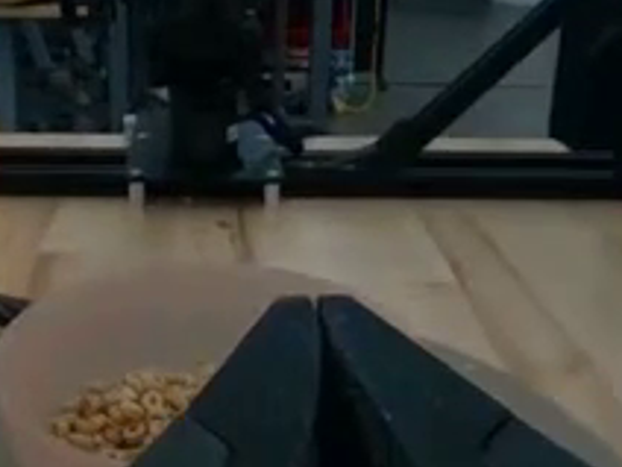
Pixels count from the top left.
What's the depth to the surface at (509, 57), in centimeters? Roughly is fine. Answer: 84 cm
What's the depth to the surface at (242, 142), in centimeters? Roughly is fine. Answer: 80 cm
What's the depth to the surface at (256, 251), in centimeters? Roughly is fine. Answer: 69 cm
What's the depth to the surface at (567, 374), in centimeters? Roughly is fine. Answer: 54 cm
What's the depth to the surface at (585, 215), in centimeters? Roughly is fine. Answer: 81 cm
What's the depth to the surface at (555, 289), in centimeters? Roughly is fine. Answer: 66 cm
